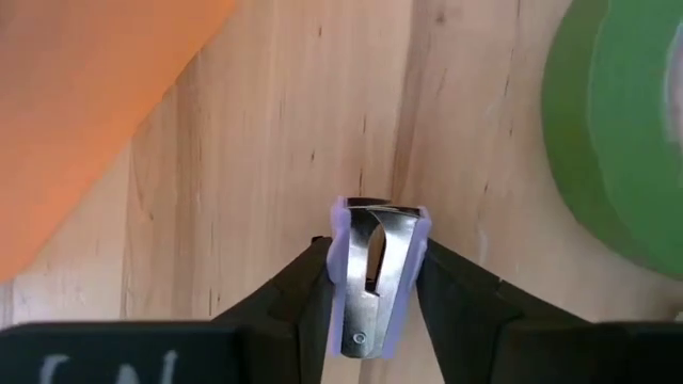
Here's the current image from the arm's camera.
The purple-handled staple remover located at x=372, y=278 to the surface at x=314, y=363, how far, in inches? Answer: approximately 1.1 inches
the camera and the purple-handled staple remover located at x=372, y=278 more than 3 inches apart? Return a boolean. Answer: true
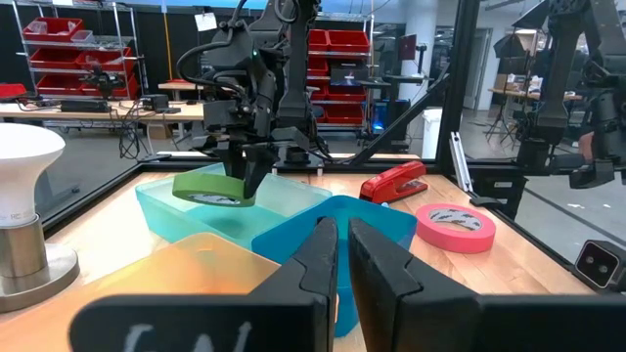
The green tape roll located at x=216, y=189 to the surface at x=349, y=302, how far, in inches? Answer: approximately 9.0 inches
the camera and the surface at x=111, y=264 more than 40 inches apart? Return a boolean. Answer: false
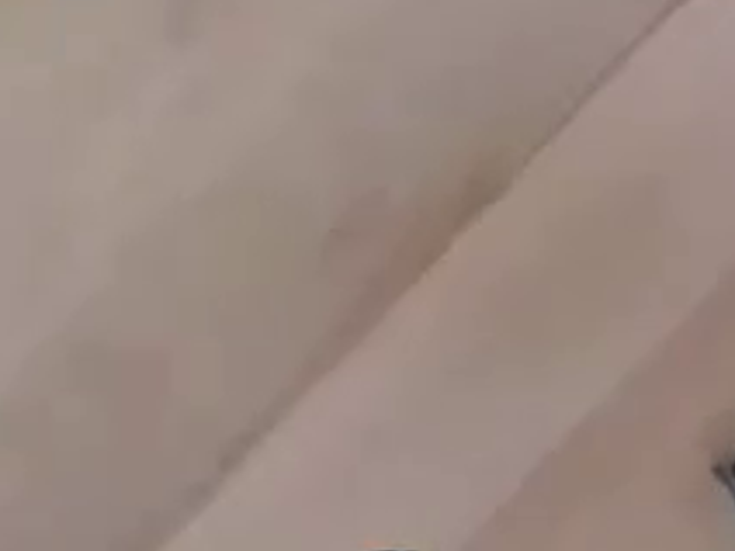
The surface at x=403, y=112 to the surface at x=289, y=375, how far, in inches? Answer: approximately 2.2 inches
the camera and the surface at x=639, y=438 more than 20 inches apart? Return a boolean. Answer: false
